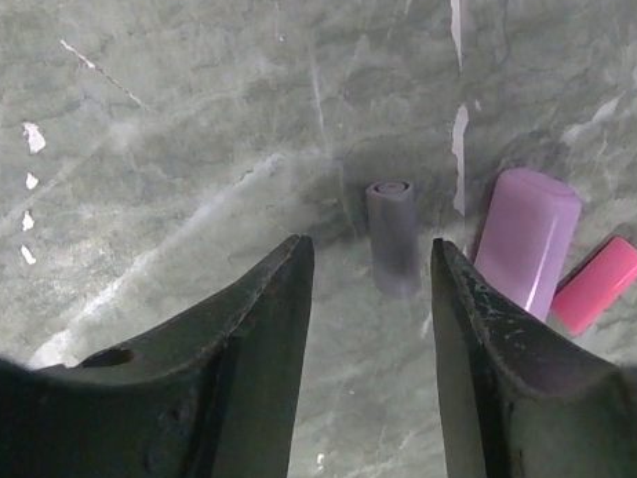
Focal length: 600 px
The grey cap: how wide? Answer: 13 mm
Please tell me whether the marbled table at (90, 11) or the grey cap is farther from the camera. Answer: the grey cap
